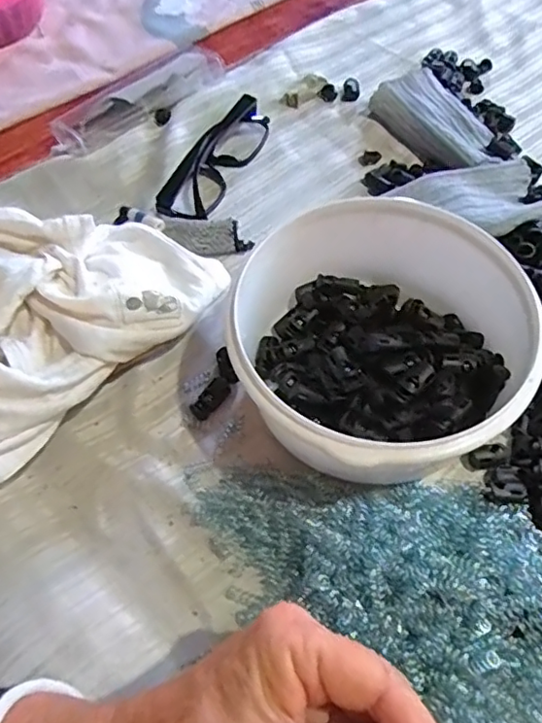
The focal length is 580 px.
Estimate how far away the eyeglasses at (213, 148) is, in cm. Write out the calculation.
Opposite edges: (257, 98), (165, 216)
Actual size ≈ 11.7 cm
Size in the image = √((257 - 165)² + (216 - 98)²) = 150 px
Depth = focal length · actual size / size in the image = 580 · 11.7 / 150 = 45.2 cm
